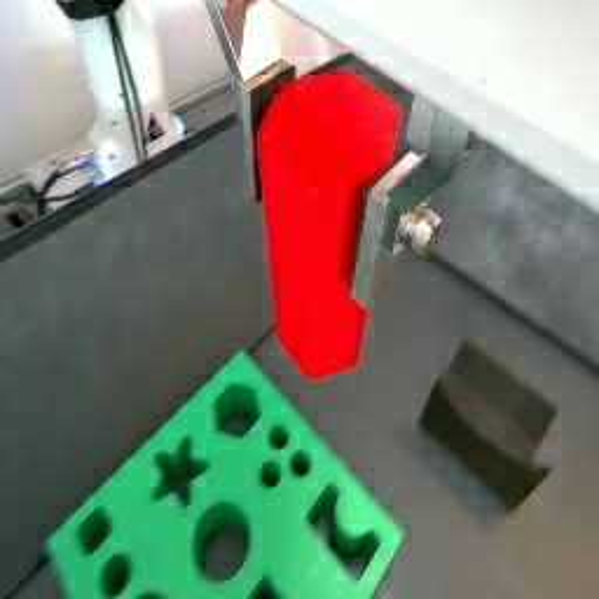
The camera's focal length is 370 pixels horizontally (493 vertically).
### Tell me how far into the scene the surface at (64, 293) sits, measured from the camera. Give it in cm. Format: JSON
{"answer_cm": 37.5}

### the surface at (157, 452) vs the surface at (171, 265), which is further away
Format: JSON
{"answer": "surface at (171, 265)"}

### Identify the one closer to the camera: the surface at (293, 232) or the surface at (574, 529). Format: JSON
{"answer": "surface at (293, 232)"}

### I want to know how far the surface at (99, 536) is from the camera. Give it in cm. Format: JSON
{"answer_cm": 35.5}

### camera to the surface at (15, 497) distance pls
Give it in cm. Format: JSON
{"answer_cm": 34.7}

